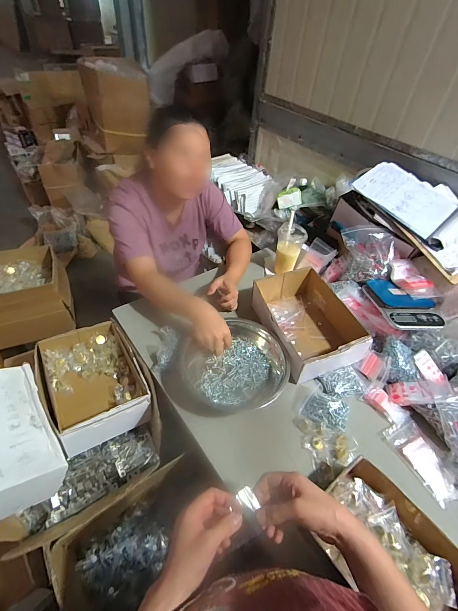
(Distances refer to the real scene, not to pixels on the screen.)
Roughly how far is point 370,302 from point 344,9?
36.65 inches

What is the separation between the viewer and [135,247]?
906mm

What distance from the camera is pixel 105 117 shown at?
6.484ft

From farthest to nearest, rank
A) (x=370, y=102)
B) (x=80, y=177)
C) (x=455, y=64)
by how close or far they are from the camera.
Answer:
1. (x=80, y=177)
2. (x=370, y=102)
3. (x=455, y=64)

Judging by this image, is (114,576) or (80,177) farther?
(80,177)

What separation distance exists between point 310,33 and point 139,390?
129.0cm

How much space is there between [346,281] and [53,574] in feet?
3.030

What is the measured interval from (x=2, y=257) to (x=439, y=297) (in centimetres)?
142.8

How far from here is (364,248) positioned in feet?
2.937

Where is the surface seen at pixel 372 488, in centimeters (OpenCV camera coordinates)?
(27.2, 34.7, 57.2)

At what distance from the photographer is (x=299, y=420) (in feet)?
2.190

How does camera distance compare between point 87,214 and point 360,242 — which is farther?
point 87,214

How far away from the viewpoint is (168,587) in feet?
1.192

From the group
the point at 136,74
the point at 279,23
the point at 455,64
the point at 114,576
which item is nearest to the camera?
the point at 114,576

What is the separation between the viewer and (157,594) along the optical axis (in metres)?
0.361

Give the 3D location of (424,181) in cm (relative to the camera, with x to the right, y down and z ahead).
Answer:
(61.7, -39.2, 95.3)

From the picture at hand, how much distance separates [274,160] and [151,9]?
5.099 feet

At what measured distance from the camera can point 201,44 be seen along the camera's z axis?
200.8cm

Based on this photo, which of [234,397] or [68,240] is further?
[68,240]

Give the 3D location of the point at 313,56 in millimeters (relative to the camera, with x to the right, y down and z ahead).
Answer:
(301, -883, 1071)

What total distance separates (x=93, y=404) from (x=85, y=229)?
5.871 feet

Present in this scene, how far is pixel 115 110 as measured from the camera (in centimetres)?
197.6

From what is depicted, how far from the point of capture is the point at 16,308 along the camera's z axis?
98.4 centimetres
